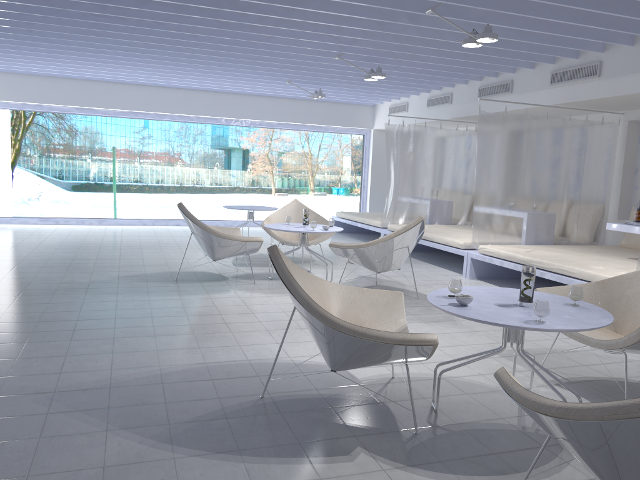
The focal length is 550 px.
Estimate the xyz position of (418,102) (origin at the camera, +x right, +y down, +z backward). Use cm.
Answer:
(165, -230, -931)

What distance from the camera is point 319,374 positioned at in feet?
10.0

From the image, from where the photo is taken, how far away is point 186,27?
5656mm

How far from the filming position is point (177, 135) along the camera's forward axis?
11.5 m

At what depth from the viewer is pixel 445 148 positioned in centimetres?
846

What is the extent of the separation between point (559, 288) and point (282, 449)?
6.87 ft

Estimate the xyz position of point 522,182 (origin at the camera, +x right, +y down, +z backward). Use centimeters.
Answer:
(231, -65, -632)

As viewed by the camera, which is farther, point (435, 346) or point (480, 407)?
point (480, 407)

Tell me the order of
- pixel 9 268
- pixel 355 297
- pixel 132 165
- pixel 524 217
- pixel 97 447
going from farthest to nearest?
pixel 132 165 > pixel 524 217 > pixel 9 268 > pixel 355 297 > pixel 97 447

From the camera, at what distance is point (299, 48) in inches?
252

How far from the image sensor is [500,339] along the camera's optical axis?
153 inches

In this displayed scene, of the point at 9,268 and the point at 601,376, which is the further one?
the point at 9,268

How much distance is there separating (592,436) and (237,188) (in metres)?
11.0

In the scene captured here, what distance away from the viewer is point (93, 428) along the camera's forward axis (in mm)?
2325

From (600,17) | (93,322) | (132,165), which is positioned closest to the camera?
(93,322)

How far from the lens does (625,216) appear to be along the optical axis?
266 inches

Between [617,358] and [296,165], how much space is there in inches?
374

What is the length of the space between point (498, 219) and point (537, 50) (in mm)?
1835

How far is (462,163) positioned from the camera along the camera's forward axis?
854 centimetres

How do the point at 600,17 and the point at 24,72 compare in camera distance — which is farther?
the point at 24,72

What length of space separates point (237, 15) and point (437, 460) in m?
4.34

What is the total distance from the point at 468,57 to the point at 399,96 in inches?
127

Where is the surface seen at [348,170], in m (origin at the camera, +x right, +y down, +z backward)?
(0.66, -1.60, -12.85)
